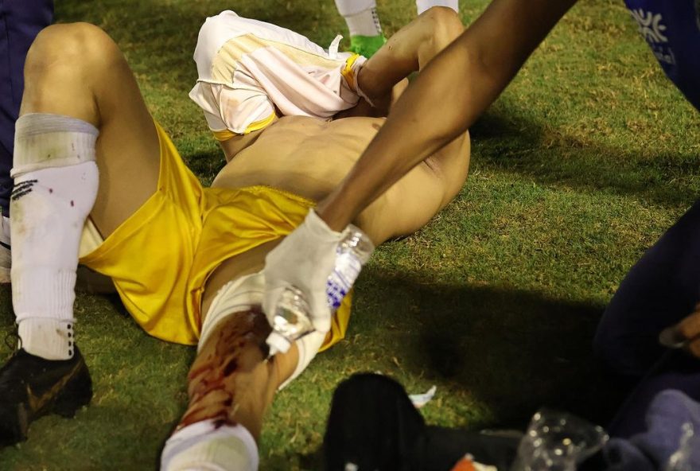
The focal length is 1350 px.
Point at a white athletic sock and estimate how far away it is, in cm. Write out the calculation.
Location: (48, 226)
Edges: (44, 357), (56, 116)
Size in the image = √((56 - 44)² + (357 - 116)²) = 241 px
Actual size ≈ 35.4 cm
Distance = focal length × actual size / size in the image = 1350 × 35.4 / 241 = 198.3 cm
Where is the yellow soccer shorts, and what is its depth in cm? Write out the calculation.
Location: (190, 245)
Edges: (92, 269), (312, 202)
Size in the image = √((312 - 92)² + (269 - 202)²) = 230 px
Actual size ≈ 36.1 cm
Distance = focal length × actual size / size in the image = 1350 × 36.1 / 230 = 211.9 cm
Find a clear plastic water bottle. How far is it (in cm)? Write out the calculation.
Location: (335, 291)
Edges: (270, 353), (368, 239)
Size in the image = √((368 - 270)² + (353 - 239)²) = 150 px
Actual size ≈ 20.2 cm
Distance = focal length × actual size / size in the image = 1350 × 20.2 / 150 = 181.8 cm
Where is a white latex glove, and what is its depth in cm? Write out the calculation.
Location: (302, 268)
Edges: (272, 324), (315, 212)
Size in the image = √((315 - 272)² + (324 - 212)²) = 120 px
Actual size ≈ 15.6 cm
Distance = focal length × actual size / size in the image = 1350 × 15.6 / 120 = 175.5 cm
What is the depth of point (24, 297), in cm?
194.9
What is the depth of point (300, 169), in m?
2.29
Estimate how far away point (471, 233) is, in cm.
246.6
